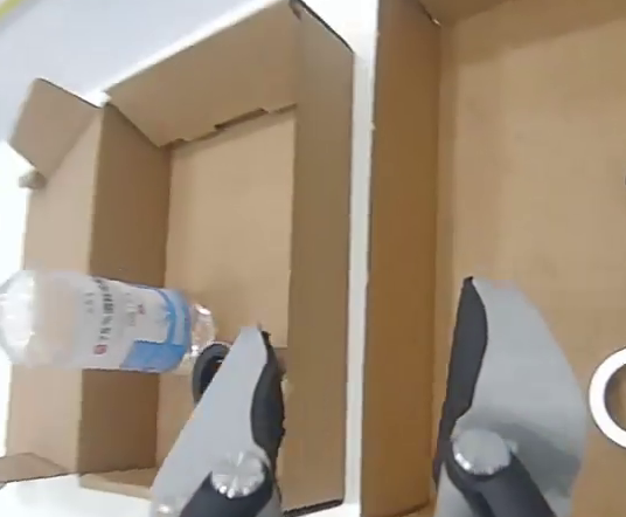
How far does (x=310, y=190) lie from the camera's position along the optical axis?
1.171 feet

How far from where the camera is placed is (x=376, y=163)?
31.2cm

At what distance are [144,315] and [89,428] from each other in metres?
0.121

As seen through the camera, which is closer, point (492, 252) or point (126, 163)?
point (492, 252)

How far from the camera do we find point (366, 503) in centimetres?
26.9

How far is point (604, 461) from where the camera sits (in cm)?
25.5

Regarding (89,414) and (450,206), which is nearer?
(450,206)

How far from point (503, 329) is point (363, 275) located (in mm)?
275

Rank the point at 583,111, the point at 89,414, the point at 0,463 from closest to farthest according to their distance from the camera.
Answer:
1. the point at 583,111
2. the point at 89,414
3. the point at 0,463

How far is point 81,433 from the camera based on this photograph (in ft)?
1.440

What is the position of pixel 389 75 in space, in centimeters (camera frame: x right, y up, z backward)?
(4.4, 10.2, -32.9)

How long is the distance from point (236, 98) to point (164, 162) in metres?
0.115

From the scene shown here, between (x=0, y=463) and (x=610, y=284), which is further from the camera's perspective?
(x=0, y=463)

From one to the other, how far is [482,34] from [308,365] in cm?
22.9

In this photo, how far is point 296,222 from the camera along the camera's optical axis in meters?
0.340

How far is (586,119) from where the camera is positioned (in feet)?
0.989

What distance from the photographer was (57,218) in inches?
23.38

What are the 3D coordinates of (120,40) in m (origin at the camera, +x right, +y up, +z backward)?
(-0.738, 0.838, -2.338)

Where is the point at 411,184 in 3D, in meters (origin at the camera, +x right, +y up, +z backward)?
(0.058, 0.043, -0.332)

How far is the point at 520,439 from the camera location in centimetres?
8.7

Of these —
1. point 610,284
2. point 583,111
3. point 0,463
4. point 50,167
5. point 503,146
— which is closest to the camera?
point 610,284

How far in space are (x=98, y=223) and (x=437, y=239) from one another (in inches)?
11.37
